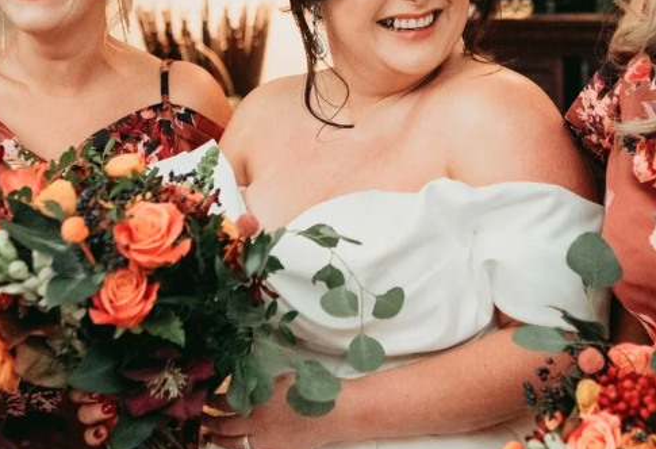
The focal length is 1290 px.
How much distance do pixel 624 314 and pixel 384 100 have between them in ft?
1.42

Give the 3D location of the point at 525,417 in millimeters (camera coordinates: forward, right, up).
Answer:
(1663, 251, -244)

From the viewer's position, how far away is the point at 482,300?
162cm

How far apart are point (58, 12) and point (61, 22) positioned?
0.02 metres

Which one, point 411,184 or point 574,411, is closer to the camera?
point 574,411

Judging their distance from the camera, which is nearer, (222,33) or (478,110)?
(478,110)

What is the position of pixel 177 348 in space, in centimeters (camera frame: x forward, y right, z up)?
(140, -16, -13)

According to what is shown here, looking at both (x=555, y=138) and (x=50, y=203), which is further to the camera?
(x=555, y=138)

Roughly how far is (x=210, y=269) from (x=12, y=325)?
0.22m

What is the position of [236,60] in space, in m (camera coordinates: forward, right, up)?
(3.83, -0.27, 0.49)

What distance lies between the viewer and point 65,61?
224 centimetres

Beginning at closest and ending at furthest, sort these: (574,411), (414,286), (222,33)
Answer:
1. (574,411)
2. (414,286)
3. (222,33)

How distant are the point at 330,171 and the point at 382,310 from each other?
37 cm

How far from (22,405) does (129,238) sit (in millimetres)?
727

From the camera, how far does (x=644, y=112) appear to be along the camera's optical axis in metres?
1.55

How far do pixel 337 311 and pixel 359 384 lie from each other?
234mm

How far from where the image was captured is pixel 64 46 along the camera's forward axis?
2225 millimetres

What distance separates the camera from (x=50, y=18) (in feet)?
7.05

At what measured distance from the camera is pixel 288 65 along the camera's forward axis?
430cm

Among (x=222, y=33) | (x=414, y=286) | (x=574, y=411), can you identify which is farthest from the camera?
(x=222, y=33)

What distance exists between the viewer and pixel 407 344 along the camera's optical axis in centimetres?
162

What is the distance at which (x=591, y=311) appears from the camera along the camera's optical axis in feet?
5.07

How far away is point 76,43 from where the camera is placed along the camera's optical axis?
7.33ft
